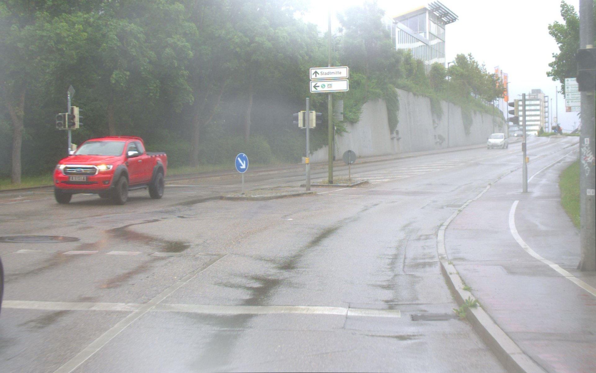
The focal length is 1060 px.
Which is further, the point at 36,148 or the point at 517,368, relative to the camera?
the point at 36,148

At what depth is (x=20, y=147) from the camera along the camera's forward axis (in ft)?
166

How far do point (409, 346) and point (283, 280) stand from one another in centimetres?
500

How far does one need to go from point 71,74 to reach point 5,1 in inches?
245

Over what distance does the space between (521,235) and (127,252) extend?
25.4 feet

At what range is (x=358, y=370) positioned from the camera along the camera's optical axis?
7965 millimetres

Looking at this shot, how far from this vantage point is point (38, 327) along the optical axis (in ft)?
31.9

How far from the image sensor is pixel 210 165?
194ft

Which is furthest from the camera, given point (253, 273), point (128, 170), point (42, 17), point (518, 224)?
point (42, 17)

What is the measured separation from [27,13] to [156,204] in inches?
565

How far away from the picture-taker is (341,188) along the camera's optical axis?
40.6 metres

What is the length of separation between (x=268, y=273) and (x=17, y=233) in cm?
811

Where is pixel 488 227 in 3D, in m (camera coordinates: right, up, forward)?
(4.08, -0.95, 22.57)

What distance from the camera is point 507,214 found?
1043 inches

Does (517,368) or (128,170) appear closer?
(517,368)

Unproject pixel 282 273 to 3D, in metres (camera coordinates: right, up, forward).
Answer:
(-0.18, -1.26, 14.94)

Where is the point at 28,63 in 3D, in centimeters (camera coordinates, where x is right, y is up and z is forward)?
(-1120, 495, 4453)

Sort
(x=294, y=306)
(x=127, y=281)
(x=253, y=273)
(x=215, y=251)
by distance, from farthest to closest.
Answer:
1. (x=215, y=251)
2. (x=253, y=273)
3. (x=127, y=281)
4. (x=294, y=306)

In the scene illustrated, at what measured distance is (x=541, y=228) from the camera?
72.7 ft

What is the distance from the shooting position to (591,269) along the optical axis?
44.4 feet

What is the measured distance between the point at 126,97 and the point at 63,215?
2322 centimetres

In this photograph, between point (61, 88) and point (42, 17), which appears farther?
point (61, 88)

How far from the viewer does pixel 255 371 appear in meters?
7.86
